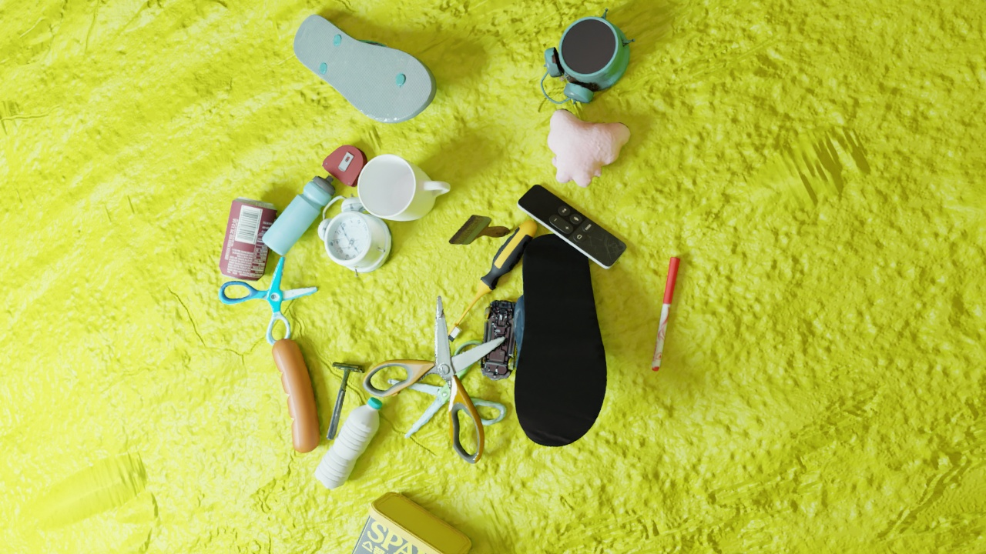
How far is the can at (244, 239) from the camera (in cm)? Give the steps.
Edge pixels: (256, 200), (240, 279)
Real size parallel to the image plane ~ 11.7 cm
Apparent size = sqrt((256 - 240)**2 + (279 - 200)**2) = 81 px
Focal length ~ 710 px
Depth = focal length * real size / apparent size = 710 * 11.7 / 81 = 102.6 cm
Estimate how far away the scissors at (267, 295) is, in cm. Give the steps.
Edge pixels: (225, 282), (289, 337)
Real size parallel to the image plane ~ 12.0 cm
Apparent size = sqrt((289 - 225)**2 + (337 - 282)**2) = 84 px
Depth = focal length * real size / apparent size = 710 * 12.0 / 84 = 101.4 cm
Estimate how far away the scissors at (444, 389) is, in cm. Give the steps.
Edge pixels: (387, 381), (478, 342)
Real size parallel to the image plane ~ 13.3 cm
Apparent size = sqrt((478 - 387)**2 + (381 - 342)**2) = 99 px
Depth = focal length * real size / apparent size = 710 * 13.3 / 99 = 95.4 cm
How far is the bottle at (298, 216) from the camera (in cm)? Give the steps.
Edge pixels: (330, 178), (270, 248)
Real size parallel to the image plane ~ 13.0 cm
Apparent size = sqrt((330 - 270)**2 + (248 - 178)**2) = 92 px
Depth = focal length * real size / apparent size = 710 * 13.0 / 92 = 100.3 cm
